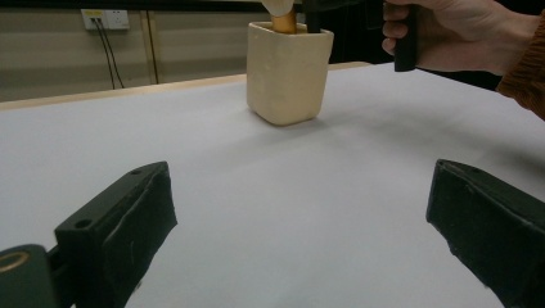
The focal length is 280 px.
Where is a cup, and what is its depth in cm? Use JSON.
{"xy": [287, 71], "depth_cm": 30.6}
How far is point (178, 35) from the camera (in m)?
1.399
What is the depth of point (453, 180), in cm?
8.3
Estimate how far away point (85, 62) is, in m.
1.222
